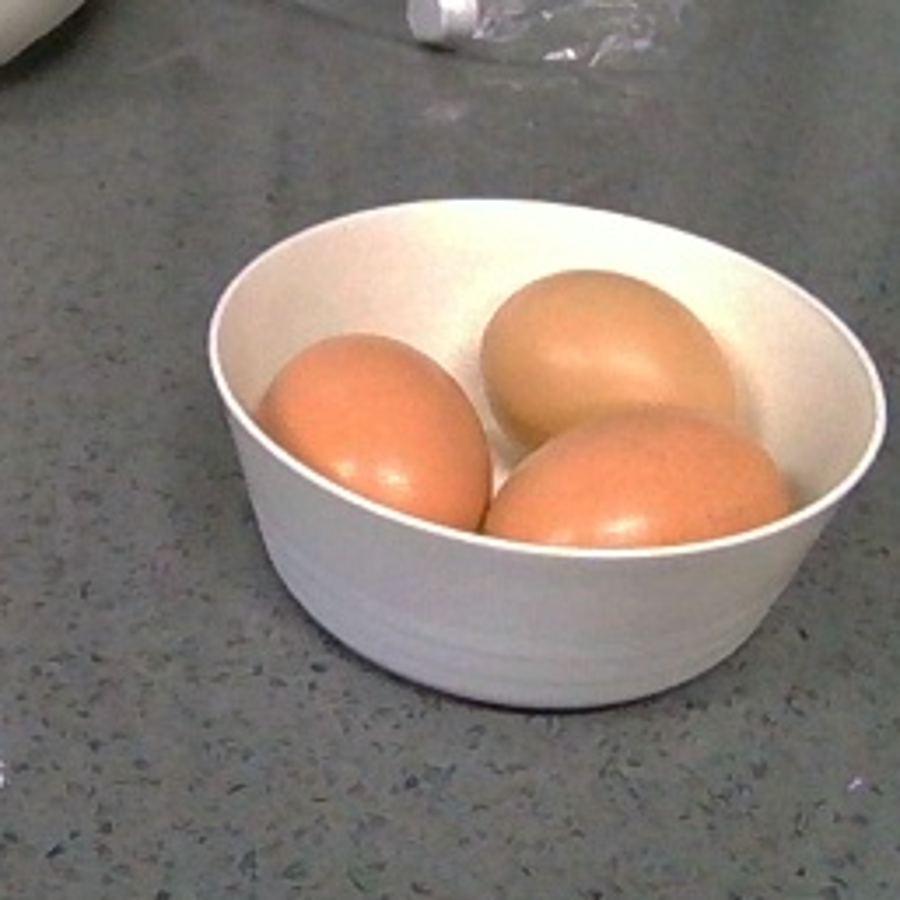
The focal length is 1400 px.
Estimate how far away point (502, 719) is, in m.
0.23
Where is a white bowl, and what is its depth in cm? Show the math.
Position in the image: (474, 618)
Edges: (239, 455), (873, 455)
Span in pixels = 873 - 239 = 634 px
True span ≈ 10.4 cm
Distance from the camera = focal length * true span / span in pixels = 1400 * 10.4 / 634 = 23.0 cm
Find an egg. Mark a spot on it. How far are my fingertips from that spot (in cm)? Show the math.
Where the fingertips would meet: at (371, 653), depth ≈ 10.0 cm
Egg: at (355, 407), depth ≈ 24.6 cm
Ahead = object depth - fingertip depth = 24.6 - 10.0 = 14.6 cm
Right of the fingertips ≈ 0.9 cm
Down from the fingertips ≈ -1.1 cm
Total distance = sqrt(ahead^2 + right^2 + down^2) = sqrt(14.6^2 + 0.9^2 + (-1.1)^2) = 14.7 cm
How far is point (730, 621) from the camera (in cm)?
22.4
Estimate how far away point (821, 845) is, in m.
0.21
